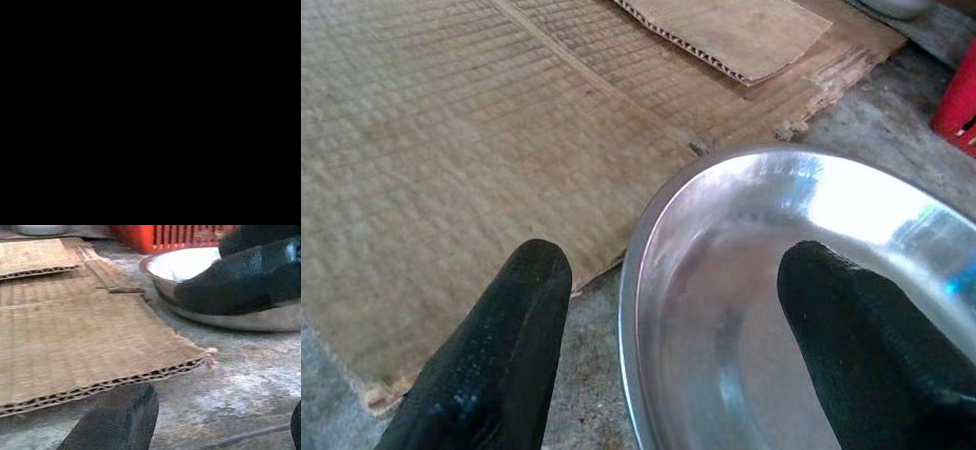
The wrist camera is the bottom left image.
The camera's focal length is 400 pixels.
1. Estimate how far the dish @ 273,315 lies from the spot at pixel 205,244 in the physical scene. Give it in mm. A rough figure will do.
280 mm
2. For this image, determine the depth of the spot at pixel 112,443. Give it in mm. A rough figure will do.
70 mm
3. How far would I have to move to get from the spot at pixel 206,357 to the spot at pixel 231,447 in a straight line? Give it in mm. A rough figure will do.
41 mm
